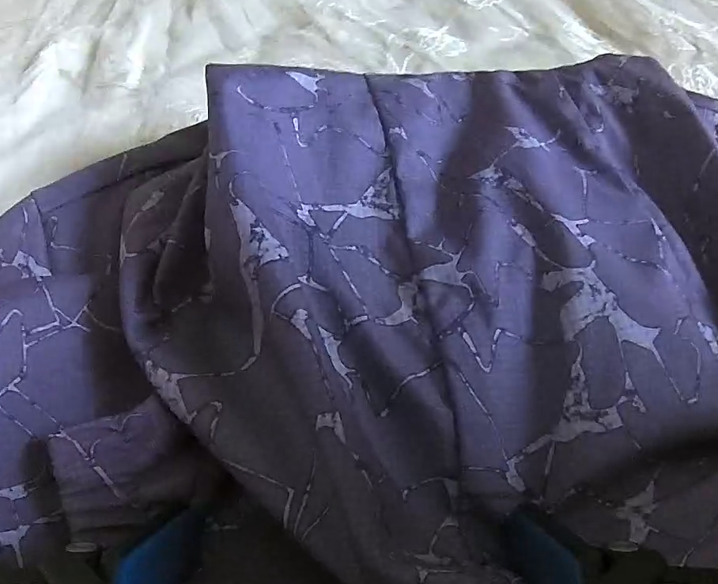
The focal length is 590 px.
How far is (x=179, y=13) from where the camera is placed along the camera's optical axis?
0.382 m

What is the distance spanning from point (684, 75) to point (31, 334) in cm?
38.1

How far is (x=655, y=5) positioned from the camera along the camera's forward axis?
412 millimetres

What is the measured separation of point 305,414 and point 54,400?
0.074 m

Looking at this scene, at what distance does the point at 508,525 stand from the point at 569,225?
9.2 centimetres

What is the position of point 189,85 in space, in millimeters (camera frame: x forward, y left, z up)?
(301, 92, 116)

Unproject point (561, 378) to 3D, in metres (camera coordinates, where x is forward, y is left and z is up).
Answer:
(0.150, -0.054, -0.022)

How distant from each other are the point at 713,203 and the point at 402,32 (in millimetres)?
245

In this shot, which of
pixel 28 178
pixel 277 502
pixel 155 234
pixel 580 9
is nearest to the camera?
pixel 277 502

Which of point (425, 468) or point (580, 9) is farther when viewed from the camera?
point (580, 9)

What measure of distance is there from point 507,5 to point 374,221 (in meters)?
0.316

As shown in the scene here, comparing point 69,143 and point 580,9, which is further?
point 580,9

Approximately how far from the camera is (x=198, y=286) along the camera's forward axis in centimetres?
16.6

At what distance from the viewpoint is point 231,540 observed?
0.440ft

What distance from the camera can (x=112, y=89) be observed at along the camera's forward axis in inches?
11.93

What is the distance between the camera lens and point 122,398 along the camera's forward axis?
15.4 centimetres

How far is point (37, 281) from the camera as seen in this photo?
166mm

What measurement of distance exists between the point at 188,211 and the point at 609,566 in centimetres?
14.9

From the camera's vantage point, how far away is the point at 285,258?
6.09 inches

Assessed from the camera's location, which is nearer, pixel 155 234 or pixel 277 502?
pixel 277 502

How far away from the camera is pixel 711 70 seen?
329mm

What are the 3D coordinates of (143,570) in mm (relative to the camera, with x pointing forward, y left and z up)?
(99, 42, -52)

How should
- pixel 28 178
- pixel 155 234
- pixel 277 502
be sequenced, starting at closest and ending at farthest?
1. pixel 277 502
2. pixel 155 234
3. pixel 28 178
